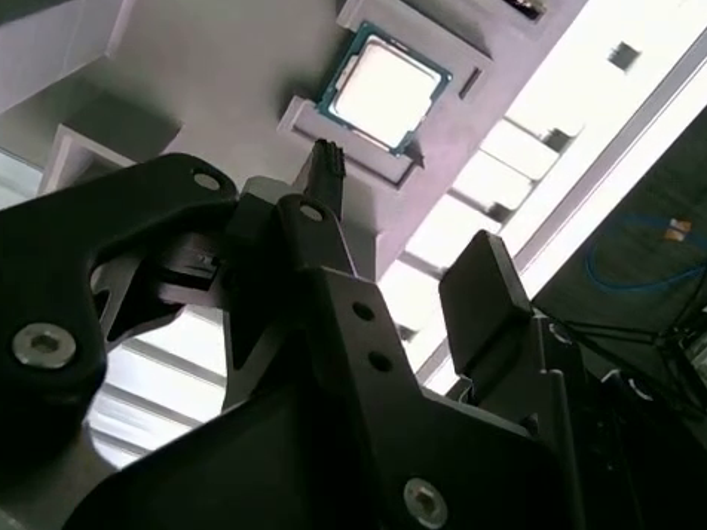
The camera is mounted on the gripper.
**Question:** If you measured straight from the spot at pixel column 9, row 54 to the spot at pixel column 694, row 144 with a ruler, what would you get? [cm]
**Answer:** The spot at pixel column 9, row 54 and the spot at pixel column 694, row 144 are 123.8 cm apart.

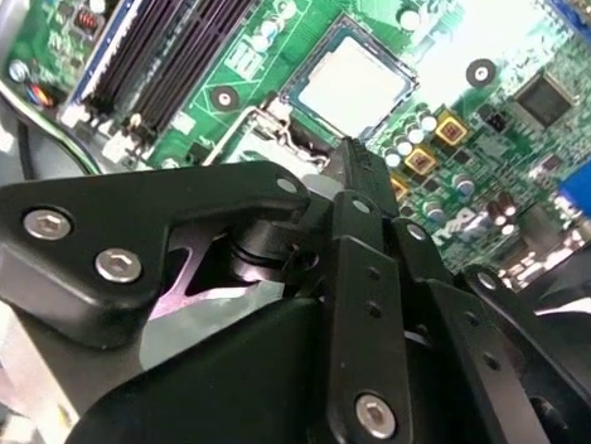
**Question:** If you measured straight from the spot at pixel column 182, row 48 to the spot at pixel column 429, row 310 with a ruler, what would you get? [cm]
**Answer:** The spot at pixel column 182, row 48 and the spot at pixel column 429, row 310 are 14.7 cm apart.

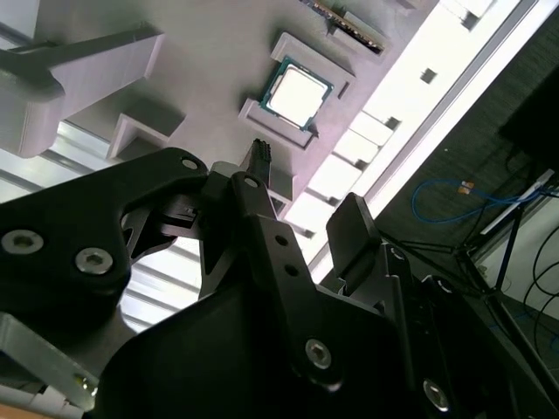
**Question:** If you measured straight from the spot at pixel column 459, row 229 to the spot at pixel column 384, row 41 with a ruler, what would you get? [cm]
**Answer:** The spot at pixel column 459, row 229 and the spot at pixel column 384, row 41 are 131.4 cm apart.

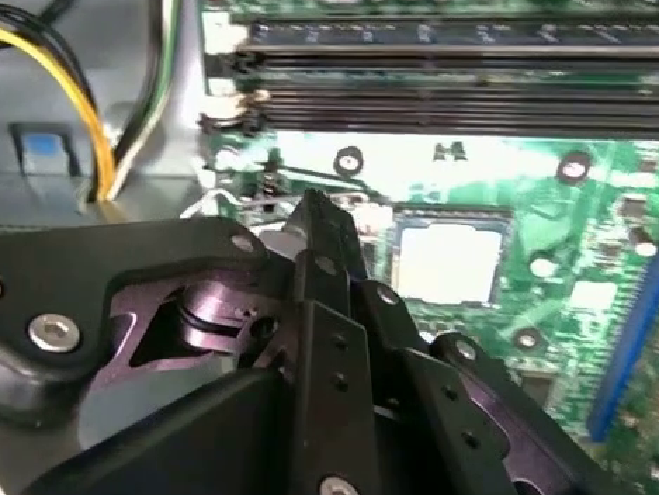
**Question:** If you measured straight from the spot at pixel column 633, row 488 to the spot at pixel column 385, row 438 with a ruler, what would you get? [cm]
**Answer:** The spot at pixel column 633, row 488 and the spot at pixel column 385, row 438 are 17.3 cm apart.

